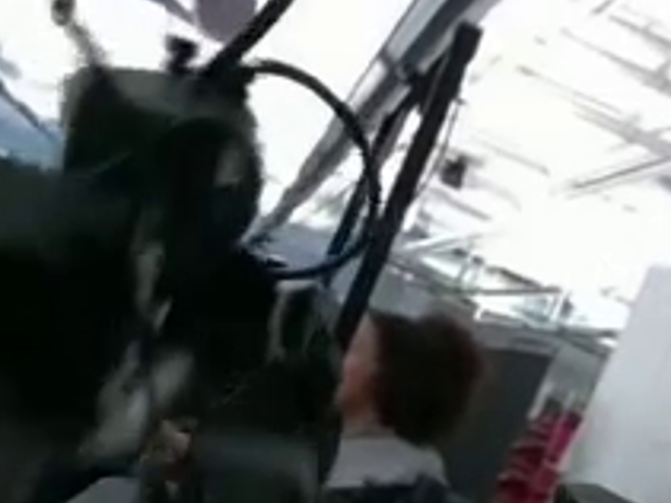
is the point at 504,202 further away than 8 m from cam
Answer:
No
Range to the point at 624,425? Report lengths in m. Round it.
Answer:
Somewhere near 4.9 m.
What distance separates the point at 542,113 from the camera? Report lengths in m. Round it.
Answer:
5.1 m or so.
How far would I have to move to get from the point at 516,176 to the point at 659,431 in a straight line? Report lengths in m. Round it.
Answer:
Approximately 1.4 m.
I'd like the distance from the camera to the point at 23,49. Report lengths in m. Round it.
Answer:
Roughly 5.4 m.
Is the gap between the camera and the point at 659,431 smaller than 7.5 m?
Answer:
Yes
Report the depth value at the point at 516,176. Report lengths in m. Round it.
Answer:
5.3 m from the camera.
